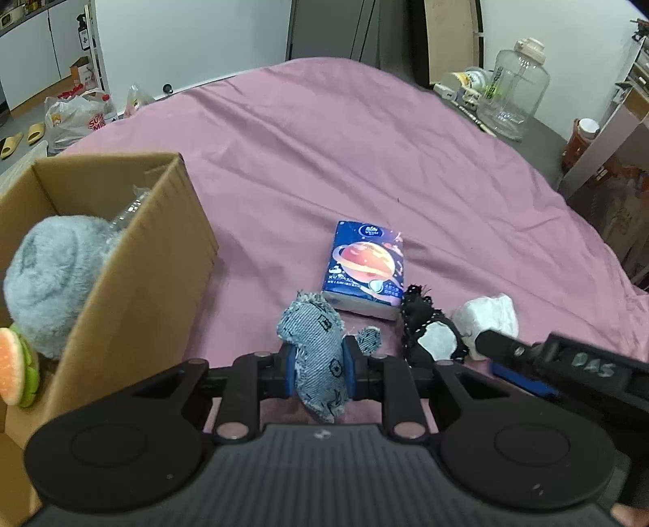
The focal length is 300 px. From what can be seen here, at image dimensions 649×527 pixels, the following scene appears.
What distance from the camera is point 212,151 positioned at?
275mm

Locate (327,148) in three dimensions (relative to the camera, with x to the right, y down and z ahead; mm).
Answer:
(7, -124, 290)

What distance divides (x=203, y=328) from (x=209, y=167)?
0.16 metres

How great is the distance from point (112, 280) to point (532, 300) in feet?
0.94

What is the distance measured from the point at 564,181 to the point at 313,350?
2.097 feet

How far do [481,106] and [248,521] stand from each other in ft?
2.20

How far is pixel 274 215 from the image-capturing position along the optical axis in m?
0.23

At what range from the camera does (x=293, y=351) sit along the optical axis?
12.2 centimetres

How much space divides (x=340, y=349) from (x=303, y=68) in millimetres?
463

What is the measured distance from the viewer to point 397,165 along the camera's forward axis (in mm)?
292

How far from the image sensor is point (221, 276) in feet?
0.65

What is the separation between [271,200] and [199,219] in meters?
0.09

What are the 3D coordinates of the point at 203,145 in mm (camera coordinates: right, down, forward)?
(-124, -132, 281)

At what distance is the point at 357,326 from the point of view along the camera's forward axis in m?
0.19

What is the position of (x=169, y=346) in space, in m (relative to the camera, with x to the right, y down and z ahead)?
(-0.076, 0.038, 0.134)

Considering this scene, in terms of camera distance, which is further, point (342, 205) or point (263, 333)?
point (342, 205)

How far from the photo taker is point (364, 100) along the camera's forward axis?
1.191 feet

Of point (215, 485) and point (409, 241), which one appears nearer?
point (215, 485)

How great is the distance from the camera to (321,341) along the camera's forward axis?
130 millimetres

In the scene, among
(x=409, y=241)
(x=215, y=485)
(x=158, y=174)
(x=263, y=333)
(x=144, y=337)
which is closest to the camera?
(x=215, y=485)

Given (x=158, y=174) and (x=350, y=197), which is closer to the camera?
(x=158, y=174)

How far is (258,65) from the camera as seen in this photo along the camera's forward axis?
123.9cm

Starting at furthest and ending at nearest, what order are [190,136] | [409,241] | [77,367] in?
[190,136] > [409,241] > [77,367]
